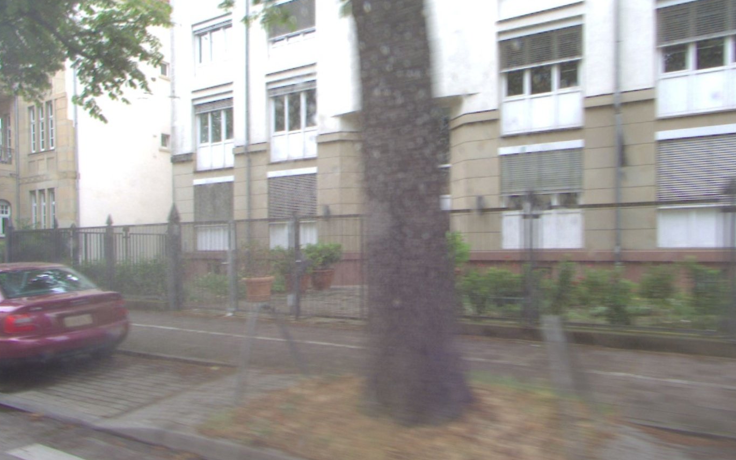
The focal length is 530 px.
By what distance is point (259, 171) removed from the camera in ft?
61.5

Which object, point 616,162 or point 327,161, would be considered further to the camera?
point 327,161

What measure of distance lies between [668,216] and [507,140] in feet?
14.1

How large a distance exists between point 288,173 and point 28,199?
55.6ft

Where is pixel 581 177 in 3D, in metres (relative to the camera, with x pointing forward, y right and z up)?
(13.09, 5.34, 1.26)

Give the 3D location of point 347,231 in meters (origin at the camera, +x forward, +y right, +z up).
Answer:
(16.81, -0.66, -0.03)

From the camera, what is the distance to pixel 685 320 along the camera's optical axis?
8122mm

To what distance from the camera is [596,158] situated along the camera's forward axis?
1287 centimetres

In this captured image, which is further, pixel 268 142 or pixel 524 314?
pixel 268 142

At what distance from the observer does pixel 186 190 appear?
2074cm

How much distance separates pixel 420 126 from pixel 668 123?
10524mm

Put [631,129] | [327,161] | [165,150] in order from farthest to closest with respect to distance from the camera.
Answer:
[165,150]
[327,161]
[631,129]

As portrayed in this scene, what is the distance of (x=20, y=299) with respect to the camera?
6.50 meters

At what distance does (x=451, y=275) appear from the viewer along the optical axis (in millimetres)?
4026

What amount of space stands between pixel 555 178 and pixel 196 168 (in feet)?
44.3

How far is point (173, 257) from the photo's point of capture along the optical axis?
1206cm

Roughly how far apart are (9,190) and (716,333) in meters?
30.4

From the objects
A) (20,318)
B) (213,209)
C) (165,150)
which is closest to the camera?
(20,318)

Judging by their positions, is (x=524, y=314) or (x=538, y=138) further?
(x=538, y=138)

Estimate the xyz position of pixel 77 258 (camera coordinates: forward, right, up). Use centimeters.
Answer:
(1426, -777, -73)

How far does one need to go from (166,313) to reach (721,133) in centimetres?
1289

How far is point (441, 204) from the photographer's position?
13.2 ft

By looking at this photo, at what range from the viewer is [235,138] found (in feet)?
70.9
